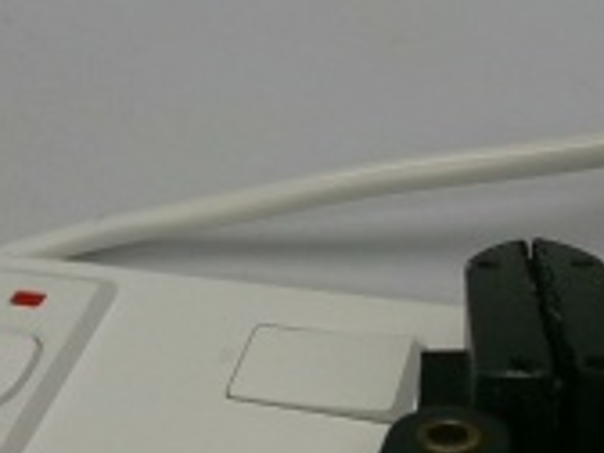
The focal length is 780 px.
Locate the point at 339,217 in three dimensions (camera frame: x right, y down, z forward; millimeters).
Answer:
(9, -2, 177)

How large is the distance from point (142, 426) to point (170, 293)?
0.025 metres

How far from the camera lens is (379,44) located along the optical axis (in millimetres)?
216

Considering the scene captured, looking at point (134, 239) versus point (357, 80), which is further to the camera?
point (357, 80)

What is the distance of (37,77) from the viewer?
0.249m

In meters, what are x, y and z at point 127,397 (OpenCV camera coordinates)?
(-0.026, 0.027, 0.129)

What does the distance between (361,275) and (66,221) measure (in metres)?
0.078

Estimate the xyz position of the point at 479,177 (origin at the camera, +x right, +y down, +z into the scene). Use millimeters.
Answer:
(34, -9, 149)

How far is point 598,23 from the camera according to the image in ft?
0.649

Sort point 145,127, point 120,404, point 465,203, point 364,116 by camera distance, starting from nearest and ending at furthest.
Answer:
point 120,404 → point 465,203 → point 364,116 → point 145,127

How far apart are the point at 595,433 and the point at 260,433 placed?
5.9 centimetres

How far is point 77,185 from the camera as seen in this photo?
210 millimetres

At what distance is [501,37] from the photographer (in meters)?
0.204

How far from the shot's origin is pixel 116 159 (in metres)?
0.212

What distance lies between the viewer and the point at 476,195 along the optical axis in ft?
0.557

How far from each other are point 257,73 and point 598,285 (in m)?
0.152

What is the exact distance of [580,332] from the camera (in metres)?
0.076

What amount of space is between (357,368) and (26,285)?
0.214ft

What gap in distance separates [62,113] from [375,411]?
153 mm

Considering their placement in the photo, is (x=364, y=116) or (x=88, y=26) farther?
(x=88, y=26)

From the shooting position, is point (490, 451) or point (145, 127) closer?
point (490, 451)

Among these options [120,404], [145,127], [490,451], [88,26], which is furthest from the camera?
[88,26]

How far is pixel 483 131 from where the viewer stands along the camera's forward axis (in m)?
0.183
